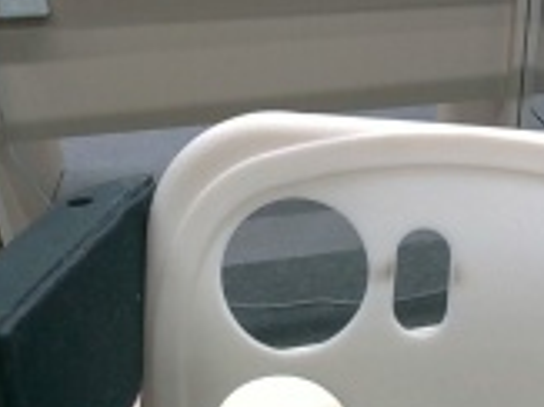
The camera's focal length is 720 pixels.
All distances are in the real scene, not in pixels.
1. Quick check: how far is the spot at pixel (258, 311) from the spot at pixel (188, 35)? Answer in a sentence.
The 3D distance between the spot at pixel (258, 311) and the spot at pixel (188, 35) comes to 0.61 meters.
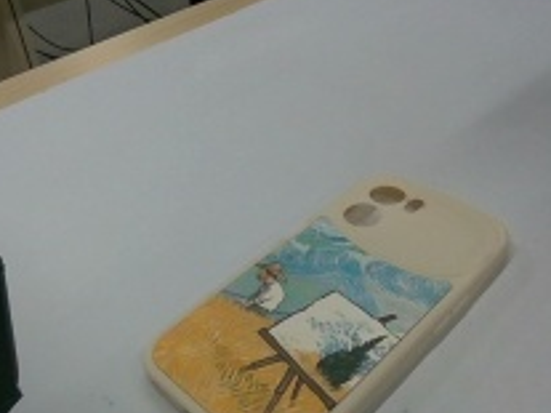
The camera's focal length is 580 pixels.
2. Quick check: how far is the spot at pixel (461, 369) from the spot at pixel (350, 222)? Answer in a sentence.
The 3D distance between the spot at pixel (461, 369) and the spot at pixel (350, 222) comes to 0.09 meters.
